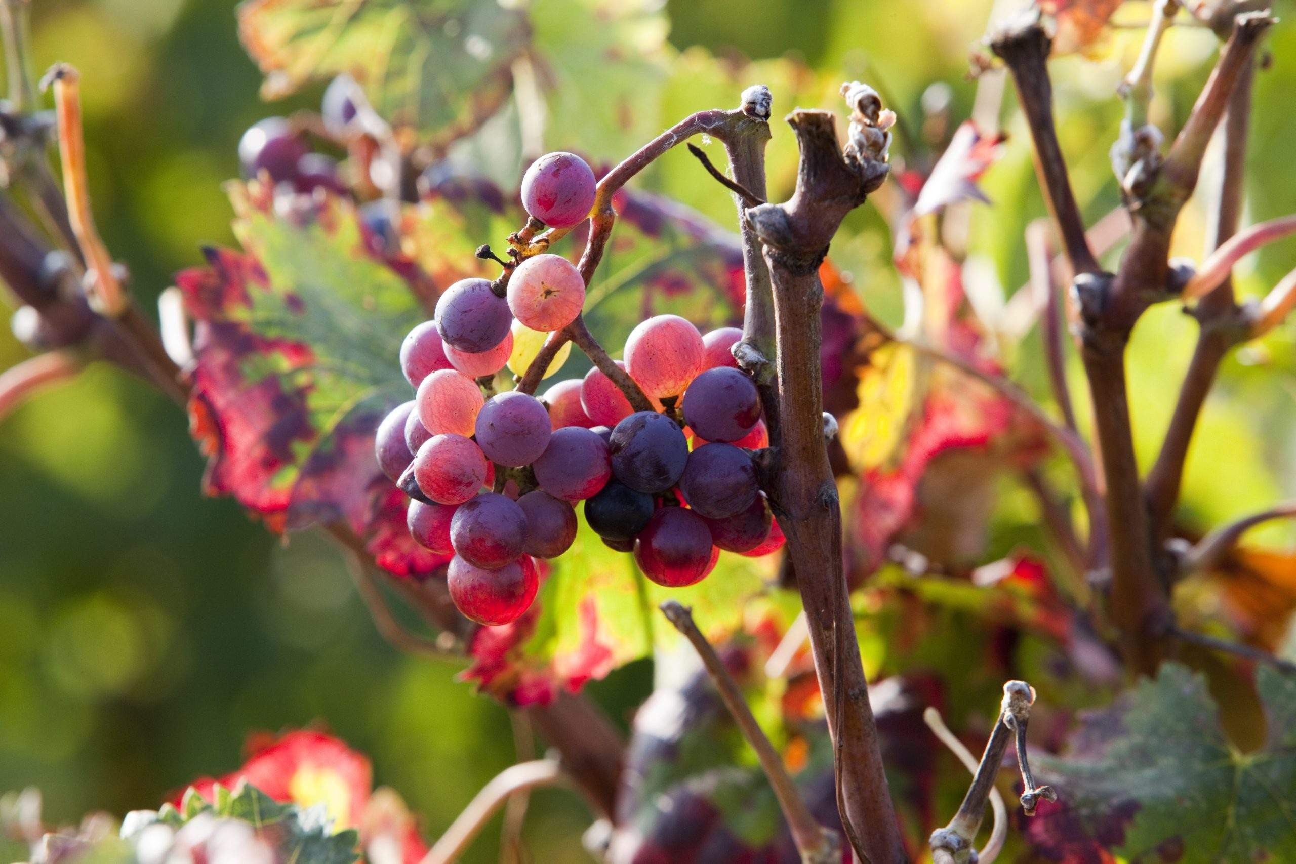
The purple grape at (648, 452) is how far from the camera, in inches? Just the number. 10.0
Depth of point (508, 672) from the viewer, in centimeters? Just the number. 36.4
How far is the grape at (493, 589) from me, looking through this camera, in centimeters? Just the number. 26.1
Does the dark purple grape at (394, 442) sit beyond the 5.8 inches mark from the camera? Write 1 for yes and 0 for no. 1
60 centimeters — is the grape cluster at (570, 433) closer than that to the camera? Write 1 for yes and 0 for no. 1
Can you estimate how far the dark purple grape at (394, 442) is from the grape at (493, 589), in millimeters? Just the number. 36
